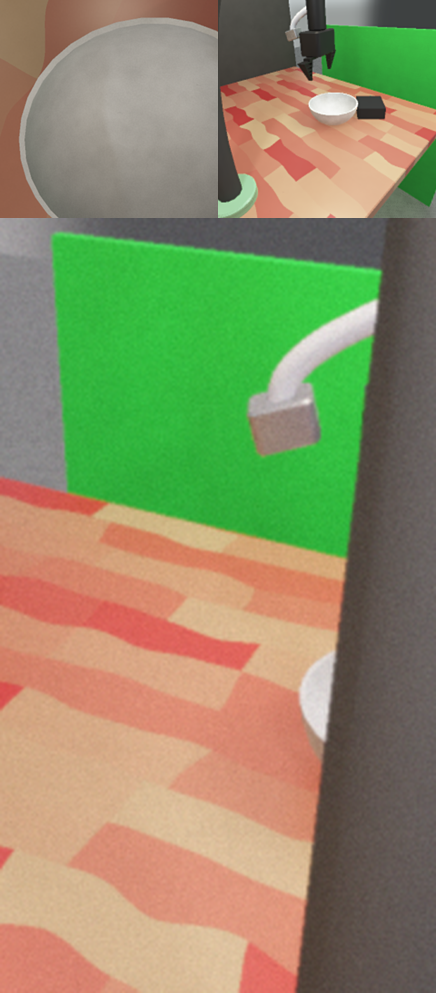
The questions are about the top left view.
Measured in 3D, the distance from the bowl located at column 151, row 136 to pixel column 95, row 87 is 5 centimetres.
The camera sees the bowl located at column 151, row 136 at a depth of 26 centimetres.
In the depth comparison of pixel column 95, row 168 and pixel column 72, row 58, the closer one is pixel column 72, row 58.
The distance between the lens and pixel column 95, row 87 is 24 centimetres.
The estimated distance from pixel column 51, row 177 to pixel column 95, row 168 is 4 centimetres.
